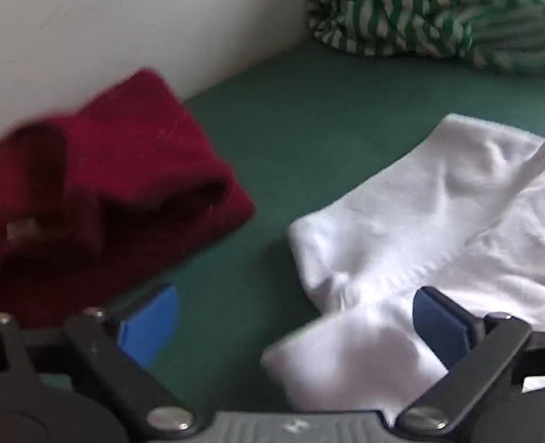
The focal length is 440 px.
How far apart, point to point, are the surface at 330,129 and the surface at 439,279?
16.5 cm.
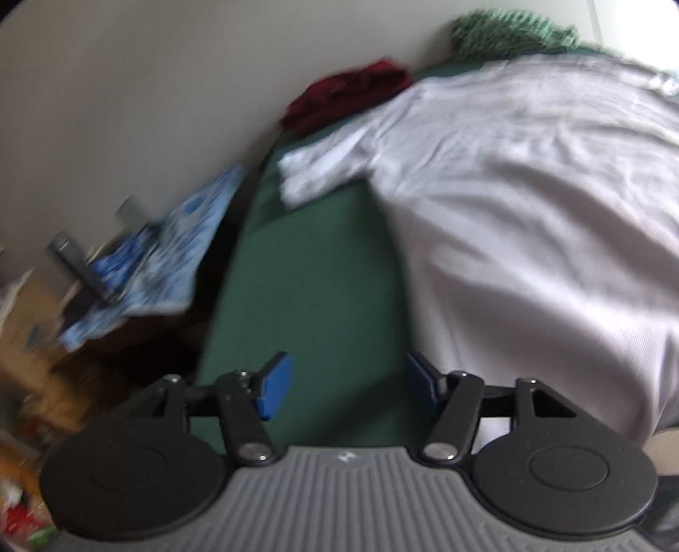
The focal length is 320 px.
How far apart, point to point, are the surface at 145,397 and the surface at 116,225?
108.4 cm.
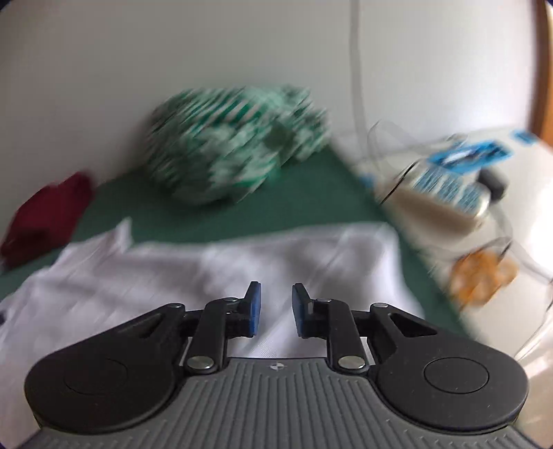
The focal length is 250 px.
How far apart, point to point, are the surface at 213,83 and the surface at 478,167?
57.7 cm.
